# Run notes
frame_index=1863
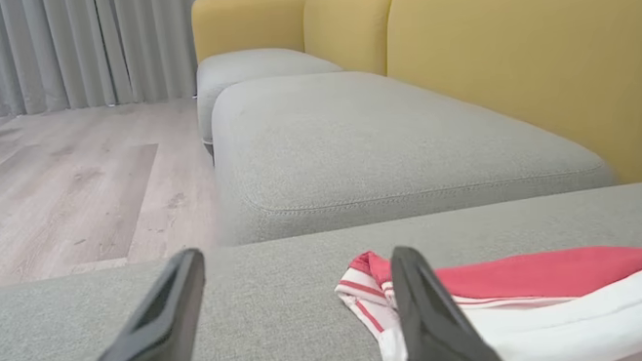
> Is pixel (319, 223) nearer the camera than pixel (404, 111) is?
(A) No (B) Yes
(B) Yes
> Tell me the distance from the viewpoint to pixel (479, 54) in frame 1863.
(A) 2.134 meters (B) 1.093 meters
(B) 1.093 meters
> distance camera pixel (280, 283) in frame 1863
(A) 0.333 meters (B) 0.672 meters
(A) 0.333 meters
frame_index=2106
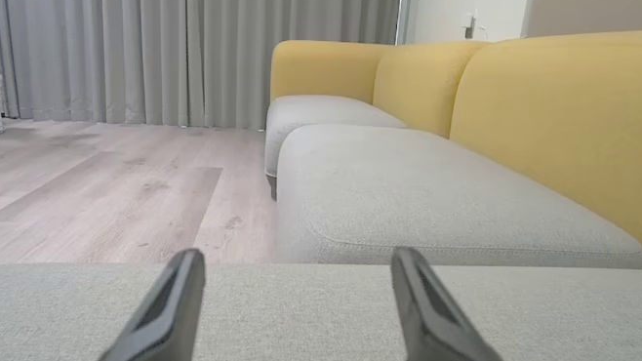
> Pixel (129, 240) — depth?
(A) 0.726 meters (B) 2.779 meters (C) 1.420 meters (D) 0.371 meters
(C) 1.420 meters
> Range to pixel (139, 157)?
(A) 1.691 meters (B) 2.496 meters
(B) 2.496 meters
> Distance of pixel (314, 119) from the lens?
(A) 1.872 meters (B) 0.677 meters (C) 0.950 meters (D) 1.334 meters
(A) 1.872 meters
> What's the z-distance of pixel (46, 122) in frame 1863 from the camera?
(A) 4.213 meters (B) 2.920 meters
(B) 2.920 meters
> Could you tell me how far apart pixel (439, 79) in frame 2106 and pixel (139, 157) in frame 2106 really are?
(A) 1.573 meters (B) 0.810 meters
(A) 1.573 meters
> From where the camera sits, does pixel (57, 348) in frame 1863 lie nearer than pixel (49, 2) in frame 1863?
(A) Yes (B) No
(A) Yes
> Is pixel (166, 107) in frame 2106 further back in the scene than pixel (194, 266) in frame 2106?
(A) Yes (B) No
(A) Yes
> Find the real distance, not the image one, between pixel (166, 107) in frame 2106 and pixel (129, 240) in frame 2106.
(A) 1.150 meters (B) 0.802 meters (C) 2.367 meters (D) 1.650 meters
(C) 2.367 meters
